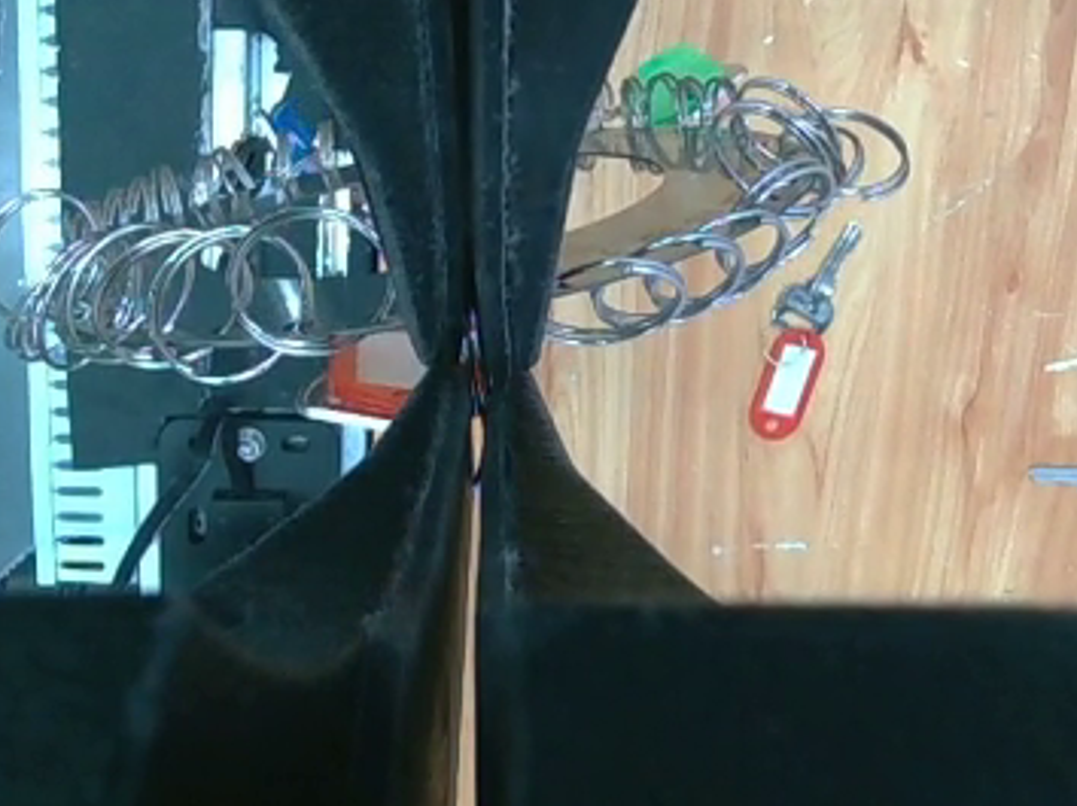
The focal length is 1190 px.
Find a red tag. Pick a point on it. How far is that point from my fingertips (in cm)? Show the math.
Where the fingertips would meet: at (480, 398), depth ≈ 14.9 cm
Red tag: at (795, 357), depth ≈ 48.4 cm
Forward = object depth − fingertip depth = 48.4 − 14.9 = 33.5 cm
Right of the fingertips ≈ 11.4 cm
Down from the fingertips ≈ 2.8 cm
Total distance = √(forward² + right² + down²) = √(33.5² + 11.4² + 2.8²) = 35.5 cm
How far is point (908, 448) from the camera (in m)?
0.501
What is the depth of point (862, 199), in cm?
47.1
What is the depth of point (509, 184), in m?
0.113
